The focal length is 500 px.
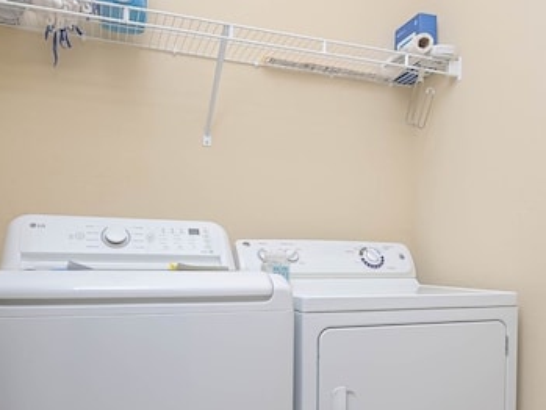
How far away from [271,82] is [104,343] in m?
1.24

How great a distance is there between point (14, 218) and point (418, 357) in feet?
4.30

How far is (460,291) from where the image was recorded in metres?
1.49

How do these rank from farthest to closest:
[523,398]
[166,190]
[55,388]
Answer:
[166,190] → [523,398] → [55,388]

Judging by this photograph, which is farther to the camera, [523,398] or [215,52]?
[215,52]

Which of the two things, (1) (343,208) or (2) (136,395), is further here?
(1) (343,208)

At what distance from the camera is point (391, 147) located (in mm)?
2128

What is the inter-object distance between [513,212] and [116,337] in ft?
3.86

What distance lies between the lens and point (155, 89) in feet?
6.20

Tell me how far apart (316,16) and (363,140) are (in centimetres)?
52

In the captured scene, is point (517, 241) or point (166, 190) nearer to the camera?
point (517, 241)

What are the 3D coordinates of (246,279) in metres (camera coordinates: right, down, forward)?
(-0.06, 0.18, 1.20)

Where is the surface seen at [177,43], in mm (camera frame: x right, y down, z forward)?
(-333, -575, 1884)

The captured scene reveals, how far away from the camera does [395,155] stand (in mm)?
2131

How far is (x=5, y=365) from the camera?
105 centimetres

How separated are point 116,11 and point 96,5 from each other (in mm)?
58

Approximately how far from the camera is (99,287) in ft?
3.63

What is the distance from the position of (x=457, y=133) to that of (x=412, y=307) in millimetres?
802

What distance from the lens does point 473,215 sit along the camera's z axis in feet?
5.55

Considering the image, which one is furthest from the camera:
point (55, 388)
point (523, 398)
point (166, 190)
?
point (166, 190)

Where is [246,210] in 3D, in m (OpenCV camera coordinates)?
(-0.09, 0.02, 1.93)

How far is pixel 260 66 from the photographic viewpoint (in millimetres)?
1981

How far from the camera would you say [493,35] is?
5.37 ft
